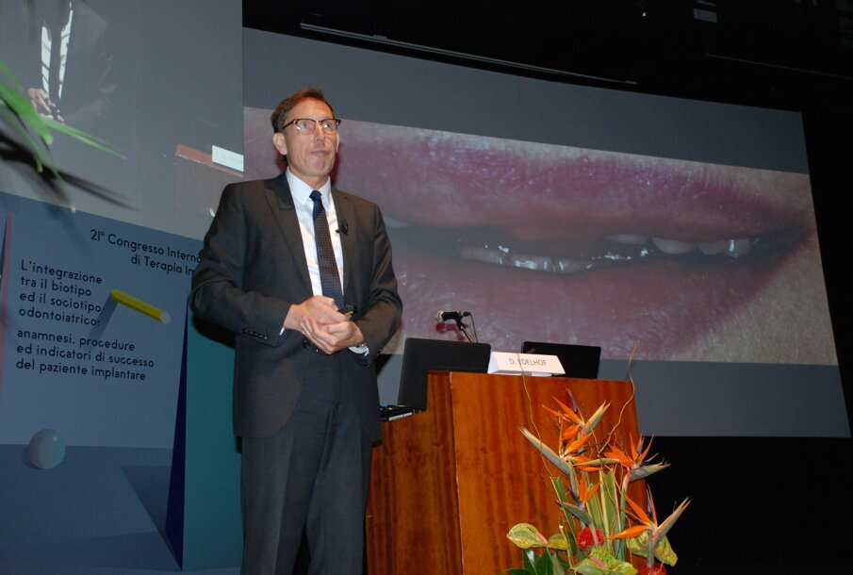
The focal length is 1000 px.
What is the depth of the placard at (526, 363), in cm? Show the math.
Edges: (488, 364), (564, 368)
Physical span ≈ 27.5 cm
Apparent span = √((564 - 488)² + (368 - 364)²) = 76 px
Distance from the camera = focal length × physical span / apparent span = 1000 × 27.5 / 76 = 361.8 cm
